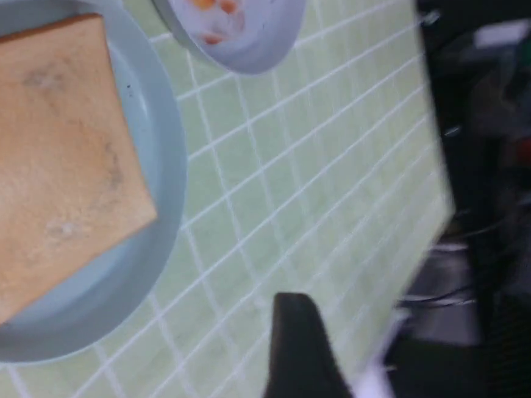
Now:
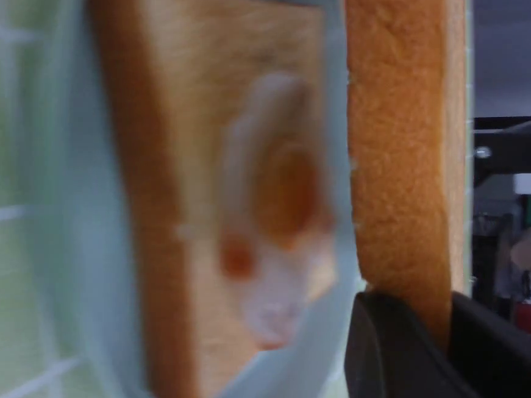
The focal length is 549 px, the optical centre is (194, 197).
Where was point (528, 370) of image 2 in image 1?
on the gripper
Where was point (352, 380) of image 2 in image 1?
on the gripper
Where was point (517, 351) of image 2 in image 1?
on the gripper
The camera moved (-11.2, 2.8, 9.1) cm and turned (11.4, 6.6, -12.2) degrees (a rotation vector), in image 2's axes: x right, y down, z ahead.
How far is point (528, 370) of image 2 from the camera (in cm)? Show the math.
In image 1: it moves with the camera, so can't triangulate
Depth ≈ 8.3 cm
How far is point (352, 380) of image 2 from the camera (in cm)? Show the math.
In image 1: it moves with the camera, so can't triangulate
Depth ≈ 11.3 cm
